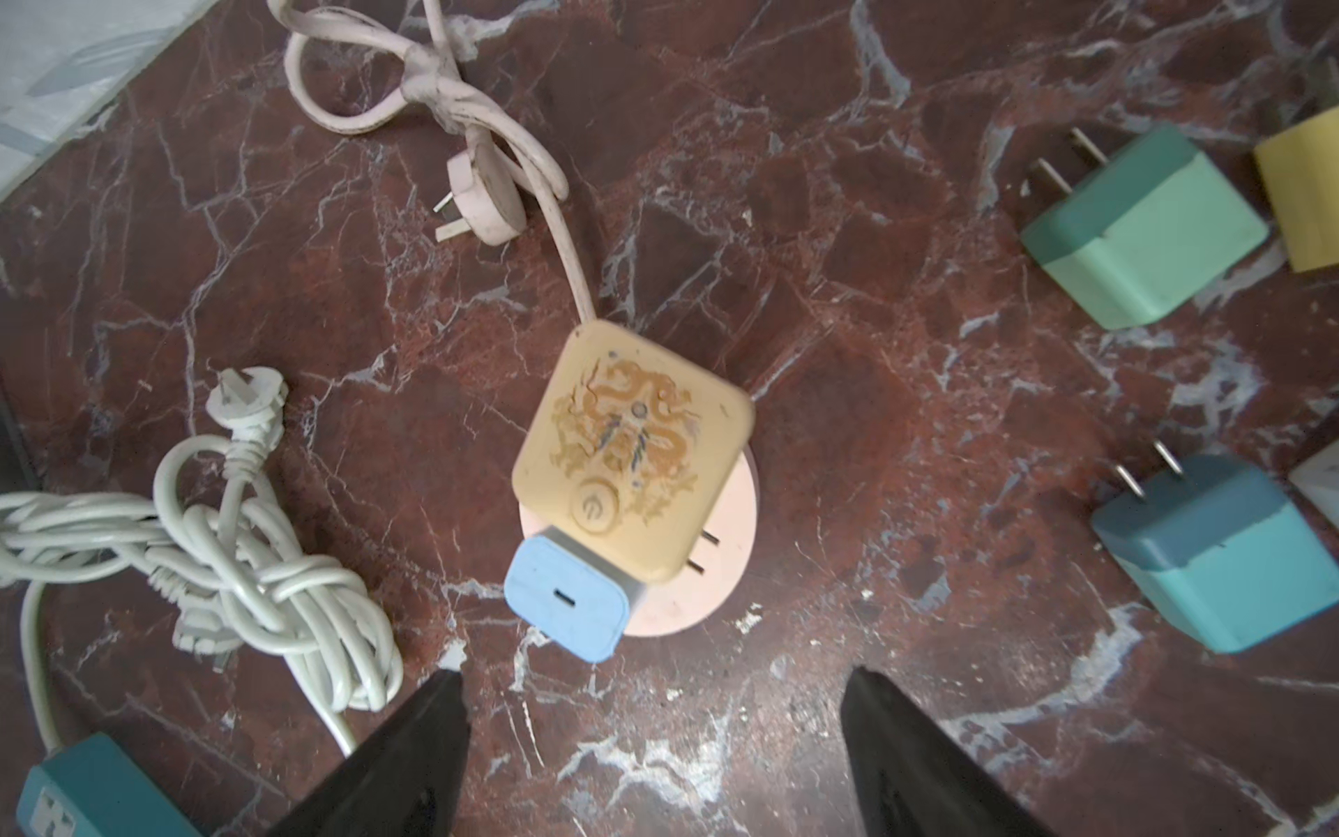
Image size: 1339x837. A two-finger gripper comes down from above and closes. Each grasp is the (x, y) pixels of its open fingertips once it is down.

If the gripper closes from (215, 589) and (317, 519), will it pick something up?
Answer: Yes

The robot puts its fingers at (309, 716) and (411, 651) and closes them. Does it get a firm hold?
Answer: No

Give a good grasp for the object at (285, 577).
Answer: [[217, 594], [315, 517]]

